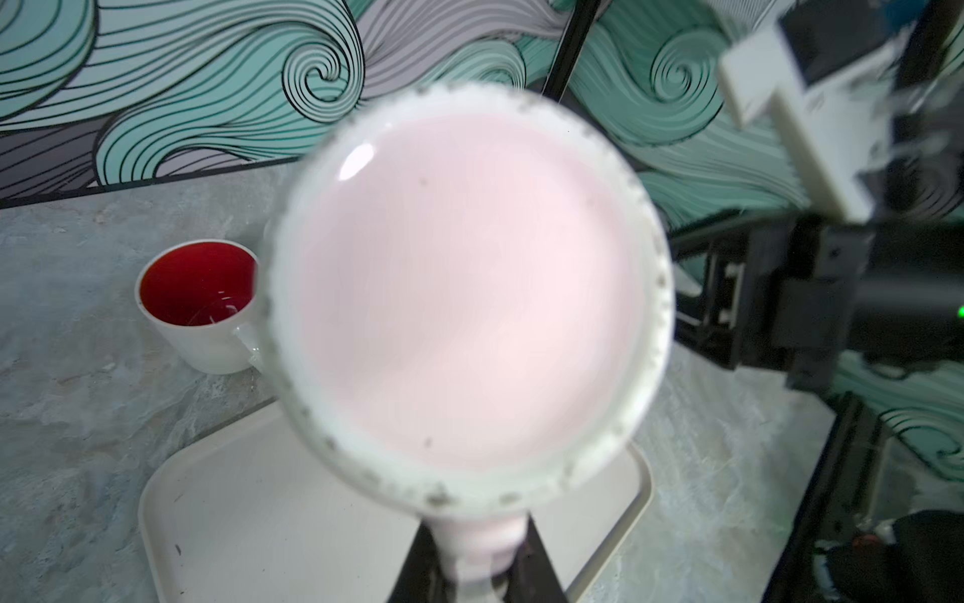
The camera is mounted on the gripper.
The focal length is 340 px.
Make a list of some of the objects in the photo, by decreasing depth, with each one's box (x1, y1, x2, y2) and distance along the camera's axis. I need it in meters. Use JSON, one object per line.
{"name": "white mug", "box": [135, 239, 262, 374], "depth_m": 0.304}
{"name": "white tray", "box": [139, 403, 652, 603], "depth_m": 0.260}

